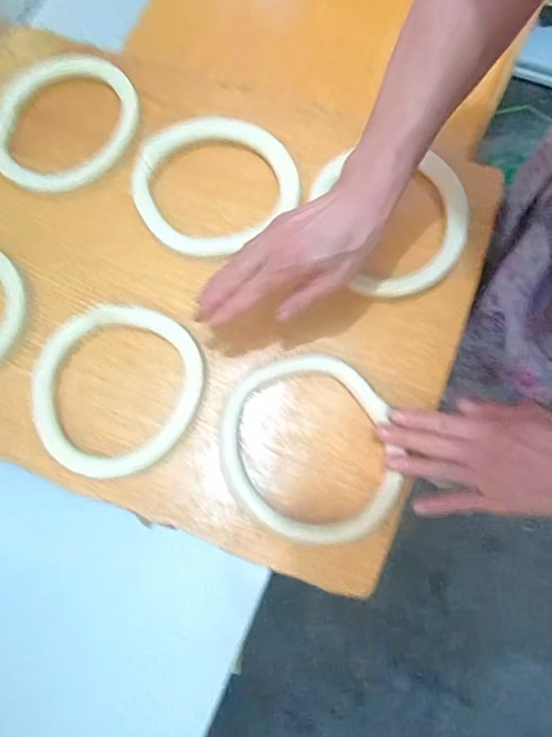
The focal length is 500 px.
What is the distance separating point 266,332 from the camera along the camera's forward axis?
477 mm

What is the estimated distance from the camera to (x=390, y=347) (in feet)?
1.538

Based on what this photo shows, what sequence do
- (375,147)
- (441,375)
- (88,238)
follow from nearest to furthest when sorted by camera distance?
(375,147) → (441,375) → (88,238)

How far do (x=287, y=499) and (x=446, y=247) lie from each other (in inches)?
10.84

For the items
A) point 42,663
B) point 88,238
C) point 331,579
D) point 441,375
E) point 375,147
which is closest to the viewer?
point 375,147

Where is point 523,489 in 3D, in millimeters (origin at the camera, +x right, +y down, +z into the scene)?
(189, 92, 382)

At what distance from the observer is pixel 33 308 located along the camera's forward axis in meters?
0.487

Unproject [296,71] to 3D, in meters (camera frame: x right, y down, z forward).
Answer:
(0.023, -0.342, 0.574)

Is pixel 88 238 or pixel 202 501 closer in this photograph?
pixel 202 501

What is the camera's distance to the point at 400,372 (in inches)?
18.12

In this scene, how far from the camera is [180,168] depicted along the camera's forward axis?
20.37 inches

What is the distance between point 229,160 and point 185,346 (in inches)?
7.95

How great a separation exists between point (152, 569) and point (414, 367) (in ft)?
1.491

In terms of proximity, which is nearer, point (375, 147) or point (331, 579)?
point (375, 147)

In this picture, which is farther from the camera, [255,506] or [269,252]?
[255,506]

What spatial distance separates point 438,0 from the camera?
31.4 cm

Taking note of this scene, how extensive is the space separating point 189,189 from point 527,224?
322 mm

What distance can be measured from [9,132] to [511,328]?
553mm

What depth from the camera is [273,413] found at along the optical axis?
45.4cm

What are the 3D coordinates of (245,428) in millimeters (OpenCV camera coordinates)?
(-27, 54, 448)

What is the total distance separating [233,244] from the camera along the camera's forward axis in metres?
0.489

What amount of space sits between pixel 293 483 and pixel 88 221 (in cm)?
33.6

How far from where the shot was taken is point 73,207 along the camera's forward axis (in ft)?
1.706
